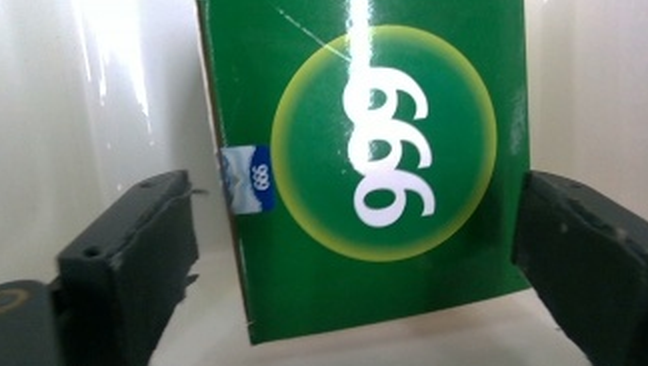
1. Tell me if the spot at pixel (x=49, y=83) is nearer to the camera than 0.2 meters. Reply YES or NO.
YES
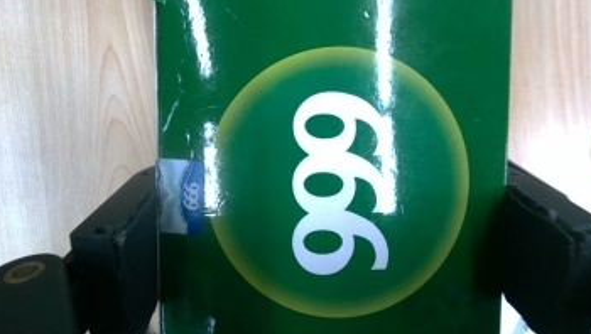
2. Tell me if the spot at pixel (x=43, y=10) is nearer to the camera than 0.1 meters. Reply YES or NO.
NO
